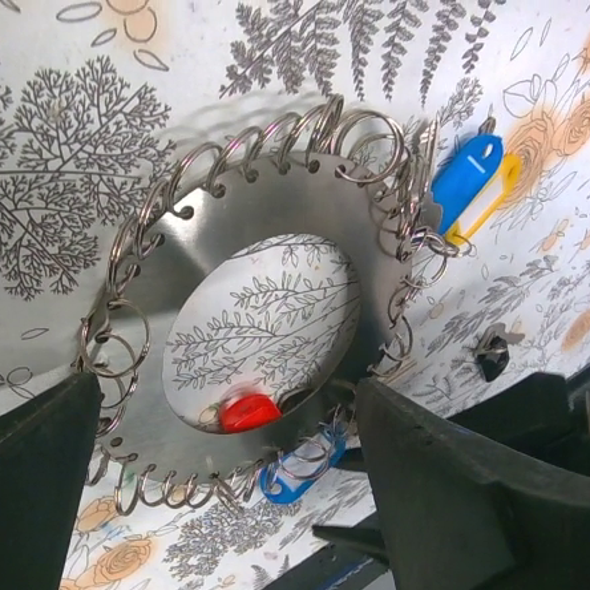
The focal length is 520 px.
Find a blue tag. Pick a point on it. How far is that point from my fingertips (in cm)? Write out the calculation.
Where the fingertips would meet: at (225, 386), depth ≈ 14.9 cm
Blue tag: at (475, 165), depth ≈ 20.6 cm
Ahead = object depth - fingertip depth = 20.6 - 14.9 = 5.7 cm
Right of the fingertips ≈ 9.9 cm
Down from the fingertips ≈ -8.1 cm
Distance = √(ahead² + right² + down²) = √(5.7² + 9.9² + (-8.1)²) = 14.0 cm
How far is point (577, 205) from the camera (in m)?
0.285
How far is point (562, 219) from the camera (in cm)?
28.5
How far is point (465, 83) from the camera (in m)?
0.188
